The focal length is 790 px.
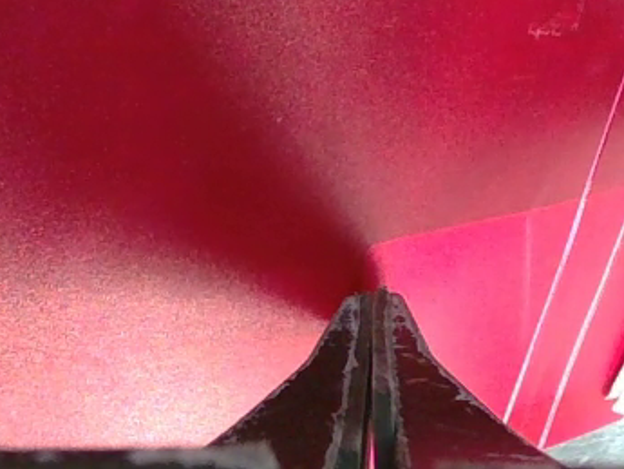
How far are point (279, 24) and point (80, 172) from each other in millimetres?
33

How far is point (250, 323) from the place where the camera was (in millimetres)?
138

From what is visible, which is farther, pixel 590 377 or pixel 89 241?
pixel 590 377

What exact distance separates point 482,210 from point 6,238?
0.083 metres

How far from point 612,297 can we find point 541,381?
2.8 cm

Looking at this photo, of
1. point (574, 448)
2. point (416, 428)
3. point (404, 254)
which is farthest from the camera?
point (574, 448)

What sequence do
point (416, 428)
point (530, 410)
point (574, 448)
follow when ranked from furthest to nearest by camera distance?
point (574, 448), point (530, 410), point (416, 428)

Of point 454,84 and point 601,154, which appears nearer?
point 454,84

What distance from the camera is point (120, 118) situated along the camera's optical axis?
0.103 metres

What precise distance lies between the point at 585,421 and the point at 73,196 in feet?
0.562

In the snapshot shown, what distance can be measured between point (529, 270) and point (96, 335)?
0.090 m

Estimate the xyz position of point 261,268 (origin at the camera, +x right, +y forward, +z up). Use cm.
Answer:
(-0.8, 13.1, -0.6)

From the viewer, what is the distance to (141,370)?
0.437 feet

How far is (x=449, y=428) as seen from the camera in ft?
0.276

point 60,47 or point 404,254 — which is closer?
point 60,47

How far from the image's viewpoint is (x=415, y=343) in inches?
4.54

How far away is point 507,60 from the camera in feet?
0.413

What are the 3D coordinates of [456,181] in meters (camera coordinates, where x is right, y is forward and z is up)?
(0.026, 0.139, 0.009)

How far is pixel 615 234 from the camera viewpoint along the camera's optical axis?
0.171 m

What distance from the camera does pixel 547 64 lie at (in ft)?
0.428

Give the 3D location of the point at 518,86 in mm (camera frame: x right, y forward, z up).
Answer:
(35, 130, 25)

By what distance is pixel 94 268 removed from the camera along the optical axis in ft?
0.382
